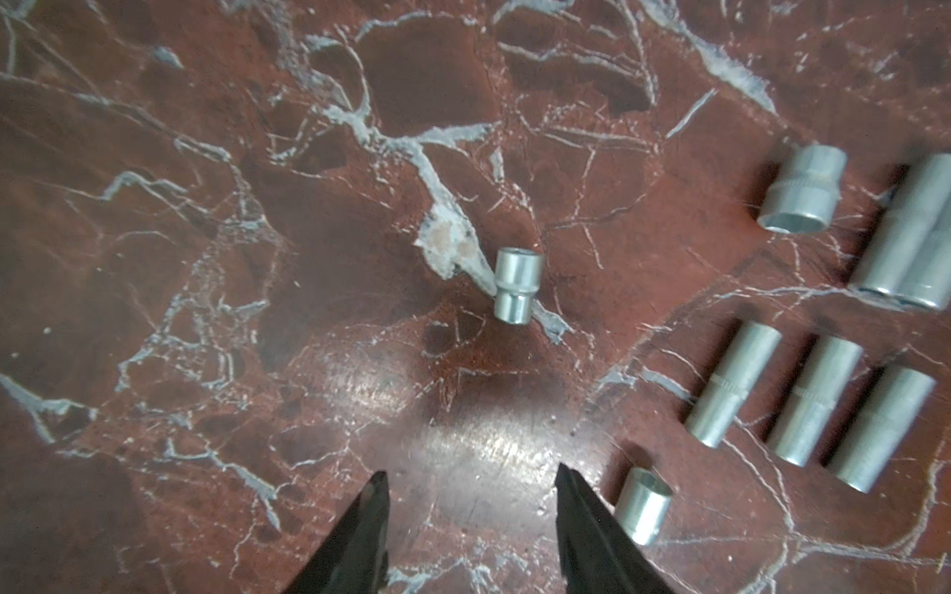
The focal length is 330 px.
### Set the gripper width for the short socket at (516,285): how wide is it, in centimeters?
1.5 centimeters

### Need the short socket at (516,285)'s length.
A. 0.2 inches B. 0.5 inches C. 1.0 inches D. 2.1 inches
C

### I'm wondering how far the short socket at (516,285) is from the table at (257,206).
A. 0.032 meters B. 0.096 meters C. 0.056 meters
B

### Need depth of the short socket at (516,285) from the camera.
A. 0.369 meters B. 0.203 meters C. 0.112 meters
C

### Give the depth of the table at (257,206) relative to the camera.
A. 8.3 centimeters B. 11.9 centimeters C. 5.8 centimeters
B

